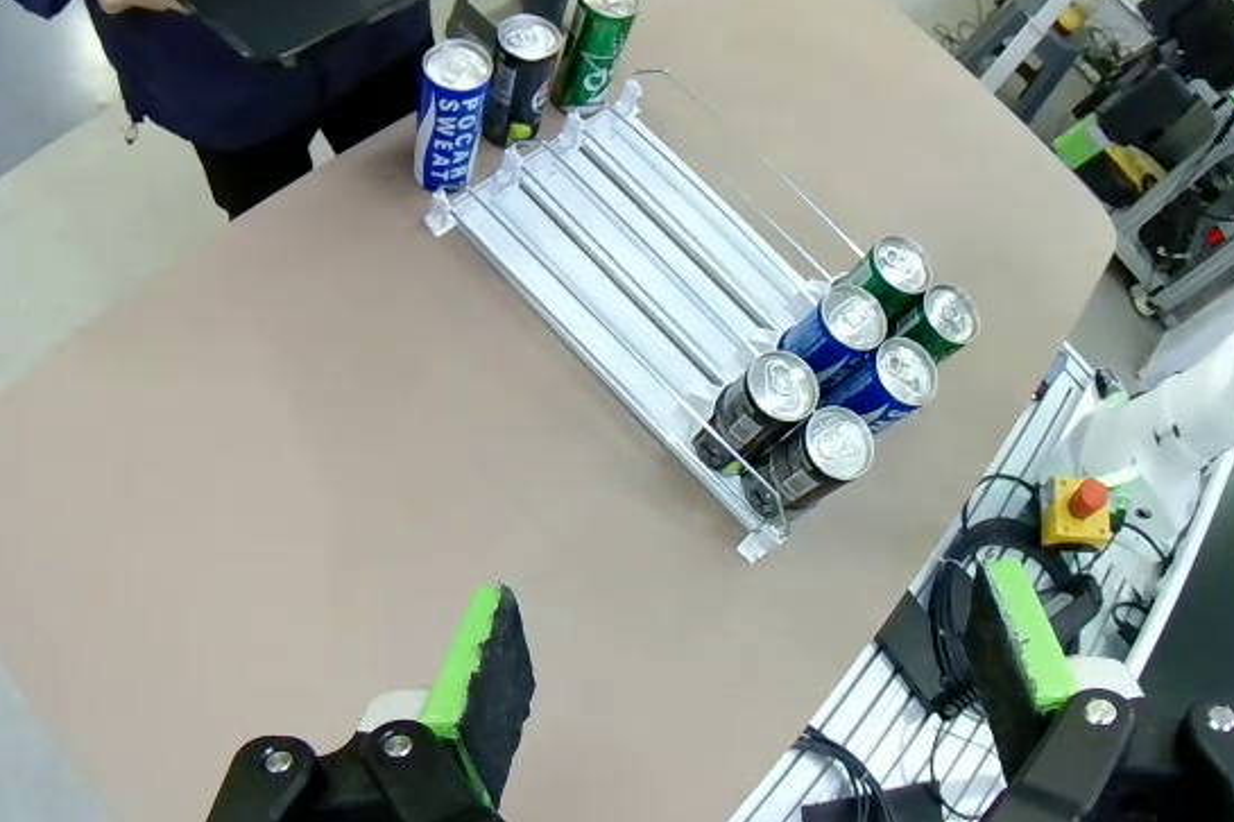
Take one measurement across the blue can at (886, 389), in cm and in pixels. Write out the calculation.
Physical size ≈ 4.6 cm
Edges: (865, 365), (908, 414)
Size in pixels = √((908 - 865)² + (414 - 365)²) = 65 px
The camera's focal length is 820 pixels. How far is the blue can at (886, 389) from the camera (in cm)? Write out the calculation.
Distance = focal length × physical size / size in pixels = 820 × 4.6 / 65 = 58.0 cm
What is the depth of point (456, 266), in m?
0.640
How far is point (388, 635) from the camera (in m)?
0.511
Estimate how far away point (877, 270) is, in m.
0.592
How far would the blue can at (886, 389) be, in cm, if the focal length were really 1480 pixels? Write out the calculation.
Distance = focal length × physical size / size in pixels = 1480 × 4.6 / 65 = 104.7 cm
